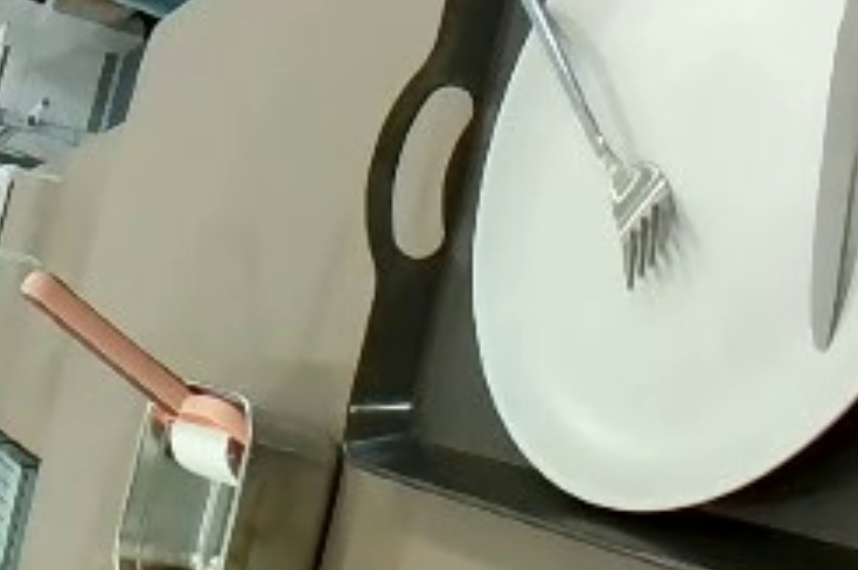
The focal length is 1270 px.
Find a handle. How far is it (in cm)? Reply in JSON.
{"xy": [47, 291], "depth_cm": 66.2}
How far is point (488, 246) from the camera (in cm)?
51.9
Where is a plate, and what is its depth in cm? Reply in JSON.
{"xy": [660, 396], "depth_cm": 41.2}
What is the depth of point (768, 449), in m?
0.348
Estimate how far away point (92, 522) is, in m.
1.021
